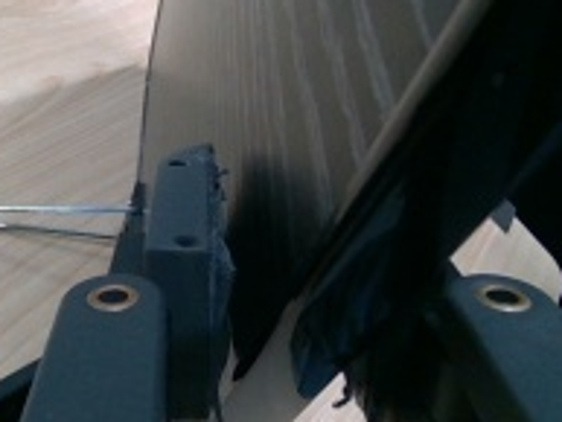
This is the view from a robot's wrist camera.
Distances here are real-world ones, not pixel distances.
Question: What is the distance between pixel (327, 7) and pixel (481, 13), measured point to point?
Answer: ~1.3 in

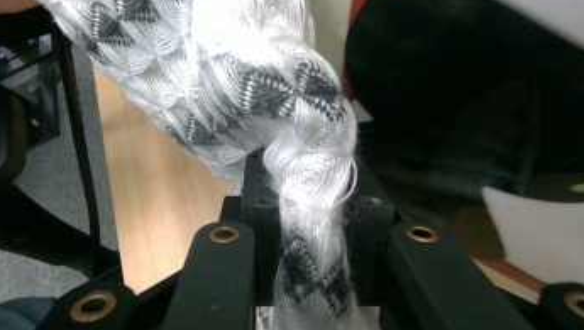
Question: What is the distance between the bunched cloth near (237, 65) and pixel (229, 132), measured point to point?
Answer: ~0.8 in

